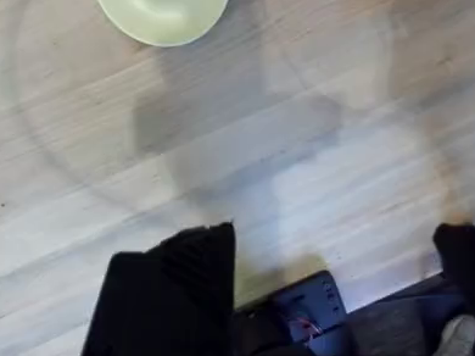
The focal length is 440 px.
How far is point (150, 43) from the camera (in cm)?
38.0
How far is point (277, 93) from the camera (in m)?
0.421
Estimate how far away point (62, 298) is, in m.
0.465
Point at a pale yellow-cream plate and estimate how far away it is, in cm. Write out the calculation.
Location: (162, 1)
Opposite edges: (104, 12), (223, 12)
Size in pixels = 223 - 104 = 119 px
True size: about 10.0 cm
Depth = focal length * true size / size in pixels = 440 * 10.0 / 119 = 37.0 cm
